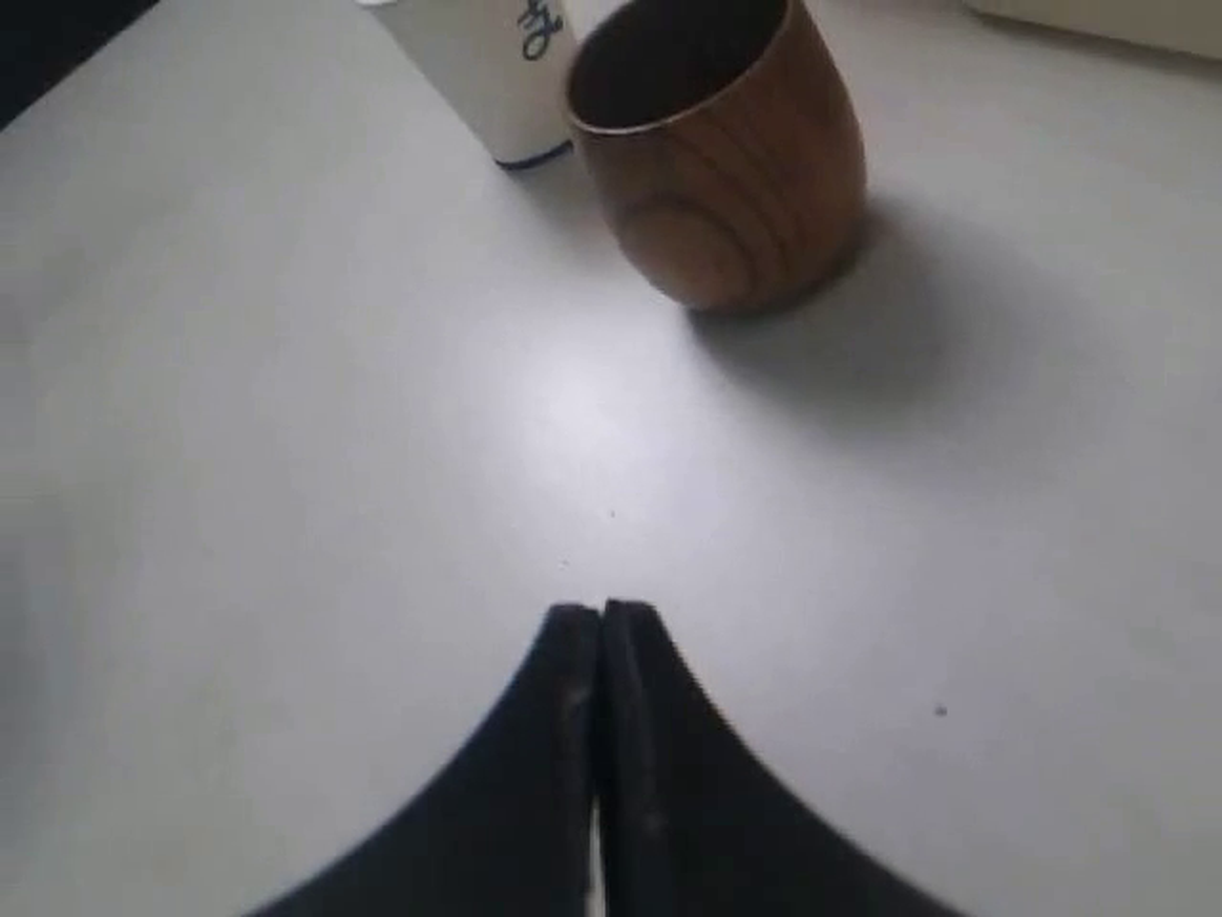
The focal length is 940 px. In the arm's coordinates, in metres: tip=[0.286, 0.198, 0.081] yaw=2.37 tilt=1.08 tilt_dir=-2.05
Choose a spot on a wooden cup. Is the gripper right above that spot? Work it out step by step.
Wooden cup: pixel (715, 151)
Where the gripper would land: (828, 846)
Error right in the image ≈ 0.010 m, ignoring height (the point only appears left of the landing spot because of the viewpoint)
Error up in the image ≈ 0.141 m
Image right, in the arm's axes = (cos(yaw), sin(yaw)) = (cos(2.37), sin(2.37)) = (-0.717, 0.697)
Image up, in the arm's axes = (-sin(yaw), cos(yaw)) = (-0.697, -0.717)
Move = error right * image right + error up * image up = 0.010 * (-0.717, 0.697) + 0.141 * (-0.697, -0.717) = (-0.105, -0.094) m
New position = tip + move = (0.286, 0.198) + (-0.105, -0.094) = (0.181, 0.104) m
Length of the move = sqrt((-0.105)^2 + (-0.094)^2) = 0.141 m
Lined up (within 0.02 m)? 0.141 >= 0.02, so no
